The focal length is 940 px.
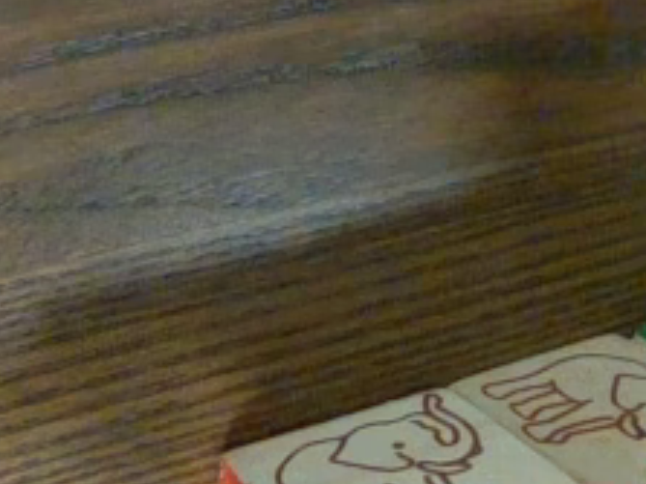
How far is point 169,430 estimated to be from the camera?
104 millimetres

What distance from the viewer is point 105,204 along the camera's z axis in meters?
0.09

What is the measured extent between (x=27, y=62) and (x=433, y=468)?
0.06 meters

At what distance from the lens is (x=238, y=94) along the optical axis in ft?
0.32

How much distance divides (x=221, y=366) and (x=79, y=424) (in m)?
0.02

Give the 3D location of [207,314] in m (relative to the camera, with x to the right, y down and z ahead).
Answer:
(-0.013, 0.008, 0.103)

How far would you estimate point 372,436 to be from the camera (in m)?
0.11

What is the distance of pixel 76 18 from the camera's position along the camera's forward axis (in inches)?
3.49

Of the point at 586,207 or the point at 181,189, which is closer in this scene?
the point at 181,189

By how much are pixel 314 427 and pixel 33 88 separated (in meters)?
0.05

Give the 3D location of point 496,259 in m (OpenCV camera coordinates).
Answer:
(0.021, 0.002, 0.119)

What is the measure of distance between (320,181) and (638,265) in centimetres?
5.1

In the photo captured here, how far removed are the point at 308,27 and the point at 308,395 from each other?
0.04 meters

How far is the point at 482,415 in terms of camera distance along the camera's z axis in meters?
0.11

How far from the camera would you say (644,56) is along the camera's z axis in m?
0.12

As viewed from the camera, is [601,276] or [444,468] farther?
[601,276]

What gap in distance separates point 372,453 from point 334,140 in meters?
0.04

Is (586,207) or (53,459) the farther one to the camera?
(586,207)

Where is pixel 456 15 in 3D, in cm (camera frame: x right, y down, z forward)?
(1.4, -2.4, 10.7)

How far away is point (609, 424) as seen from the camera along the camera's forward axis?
10.9 cm

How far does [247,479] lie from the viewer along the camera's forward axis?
0.333 feet
